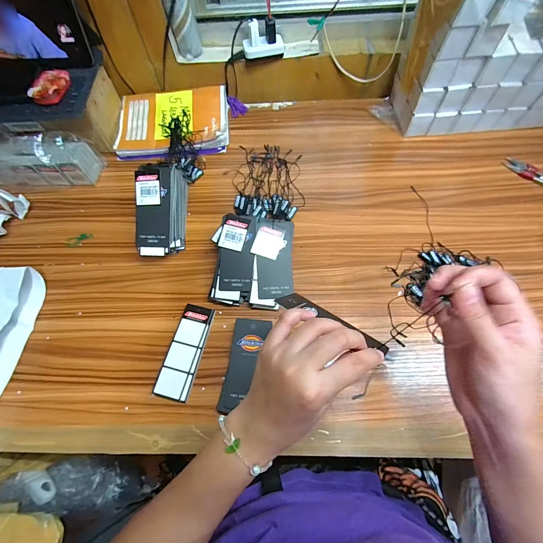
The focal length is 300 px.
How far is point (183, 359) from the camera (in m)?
0.39
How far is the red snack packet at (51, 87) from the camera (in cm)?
45.7
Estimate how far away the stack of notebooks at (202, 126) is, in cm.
56.5
